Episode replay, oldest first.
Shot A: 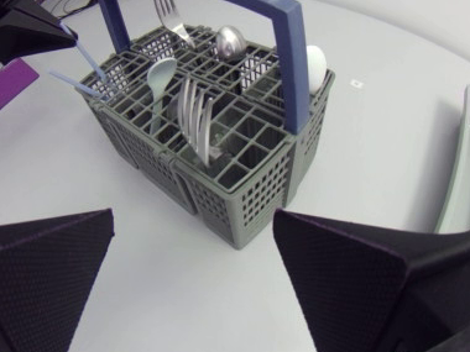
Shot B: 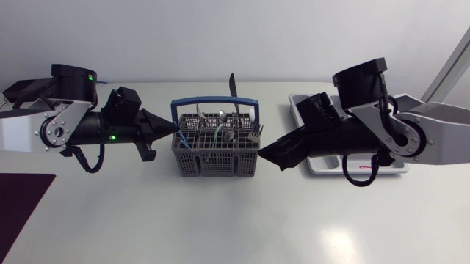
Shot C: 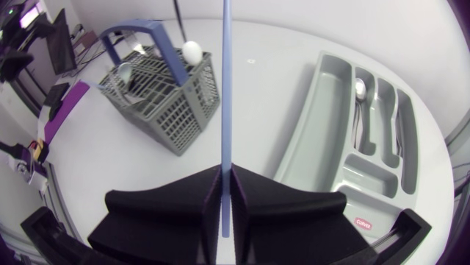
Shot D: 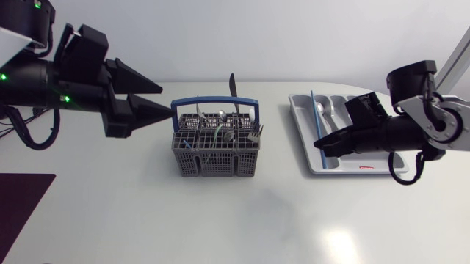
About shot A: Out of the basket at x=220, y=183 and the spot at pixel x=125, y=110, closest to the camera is the basket at x=220, y=183.
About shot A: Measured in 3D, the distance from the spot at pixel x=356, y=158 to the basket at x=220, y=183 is 0.210 m.
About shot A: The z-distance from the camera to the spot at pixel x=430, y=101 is 0.354 m.
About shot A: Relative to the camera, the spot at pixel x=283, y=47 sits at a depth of 0.140 m.
